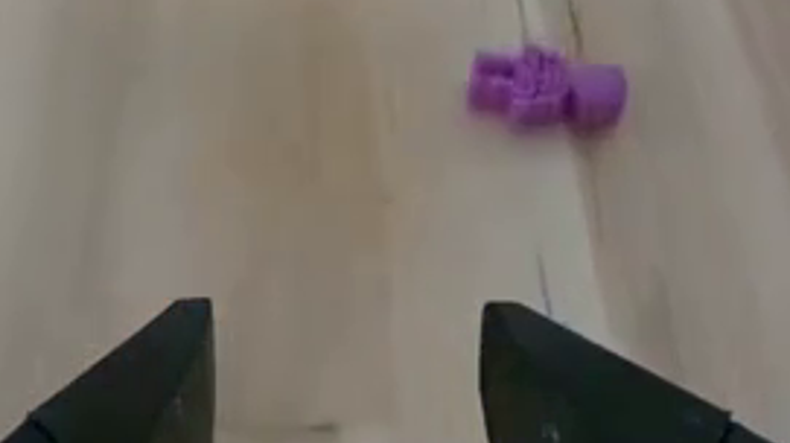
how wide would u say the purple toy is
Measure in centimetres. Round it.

2cm

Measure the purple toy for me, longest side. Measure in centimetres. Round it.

3cm

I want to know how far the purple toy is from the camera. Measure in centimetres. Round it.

21cm

